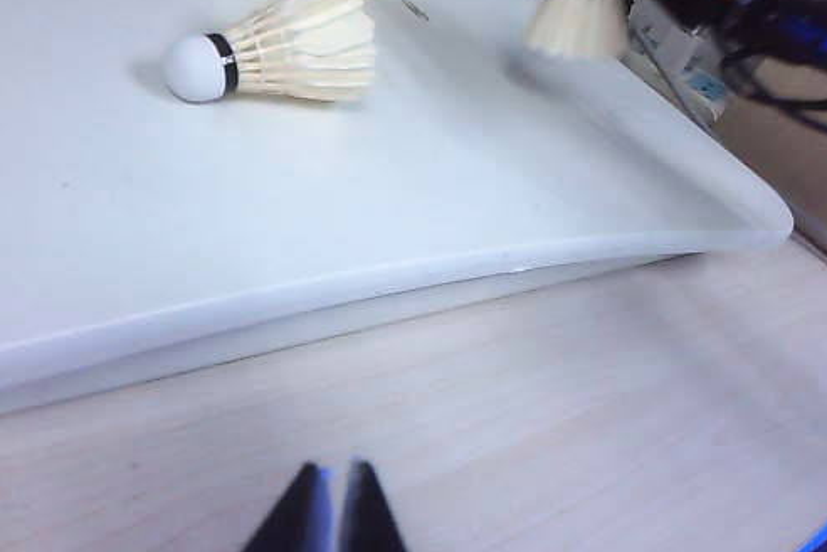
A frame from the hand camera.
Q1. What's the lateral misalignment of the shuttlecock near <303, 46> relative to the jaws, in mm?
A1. 42 millimeters to the left

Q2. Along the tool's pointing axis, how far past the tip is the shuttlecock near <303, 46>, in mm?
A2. 249 millimeters

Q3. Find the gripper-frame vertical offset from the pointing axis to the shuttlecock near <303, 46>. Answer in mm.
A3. 30 millimeters down

